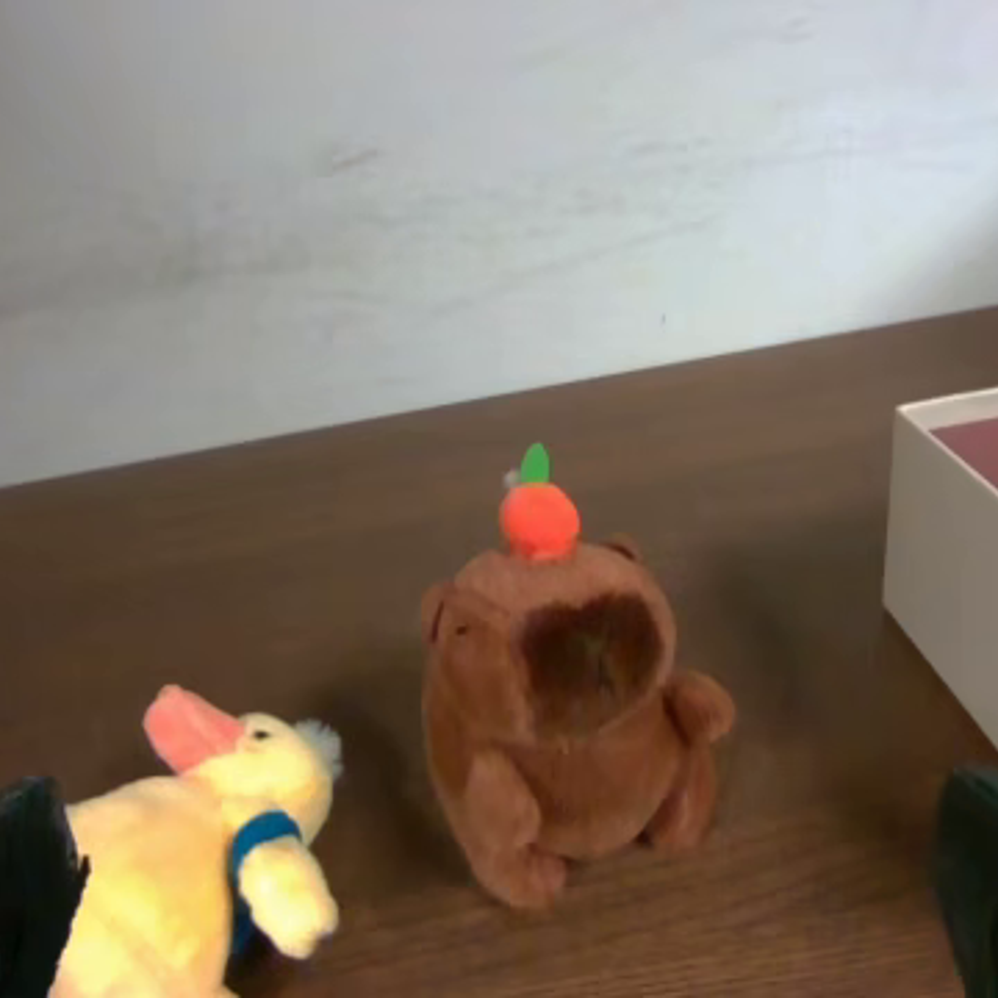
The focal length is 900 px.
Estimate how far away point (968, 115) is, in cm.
56.5
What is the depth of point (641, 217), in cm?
57.9
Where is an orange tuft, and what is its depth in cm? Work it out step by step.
Location: (539, 514)
Edge pixels: (500, 521), (578, 521)
Size in the image = 578 - 500 = 78 px
Actual size: about 2.1 cm
Distance = focal length * actual size / size in the image = 900 * 2.1 / 78 = 24.2 cm
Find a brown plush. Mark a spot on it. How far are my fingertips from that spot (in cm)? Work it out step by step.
Where the fingertips would meet: at (503, 820), depth: about 9.5 cm
Brown plush: at (575, 730), depth: about 24.7 cm
Forward = object depth - fingertip depth = 24.7 - 9.5 = 15.2 cm
Right of the fingertips: about 1.8 cm
Down from the fingertips: about 2.9 cm
Total distance = sqrt(forward^2 + right^2 + down^2) = sqrt(15.2^2 + 1.8^2 + 2.9^2) = 15.6 cm
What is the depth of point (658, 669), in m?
0.250
